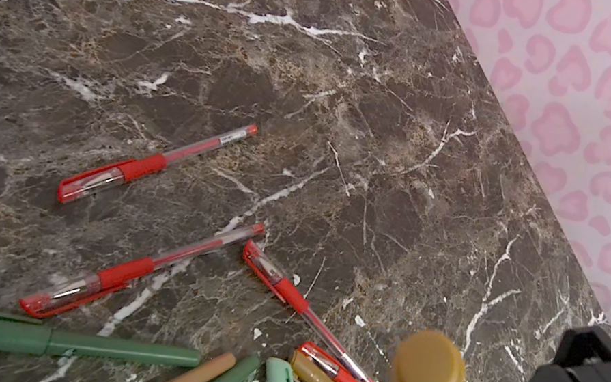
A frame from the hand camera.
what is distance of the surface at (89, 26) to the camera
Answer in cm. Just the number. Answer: 37.7
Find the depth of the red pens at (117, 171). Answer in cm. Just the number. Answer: 33.7
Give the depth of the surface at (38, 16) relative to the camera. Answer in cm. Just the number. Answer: 36.0
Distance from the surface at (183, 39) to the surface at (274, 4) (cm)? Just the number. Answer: 12.0
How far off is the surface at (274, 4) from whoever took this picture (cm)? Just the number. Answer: 49.6
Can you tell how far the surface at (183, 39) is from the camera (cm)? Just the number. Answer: 41.8
